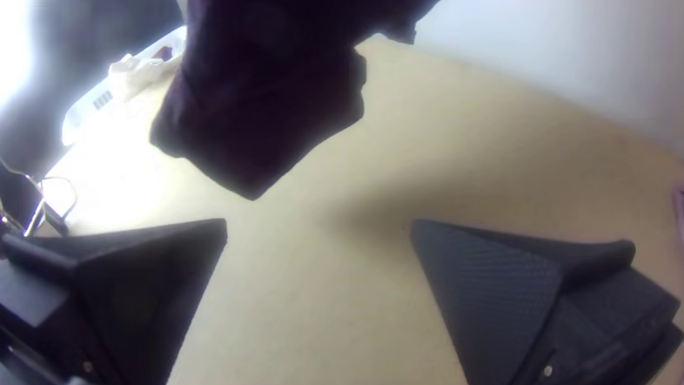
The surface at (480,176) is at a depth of 309 mm.
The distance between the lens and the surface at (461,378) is 196 mm.
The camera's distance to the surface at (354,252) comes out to 281 mm.
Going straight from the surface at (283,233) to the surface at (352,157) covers 121 mm.
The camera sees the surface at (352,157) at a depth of 351 mm.
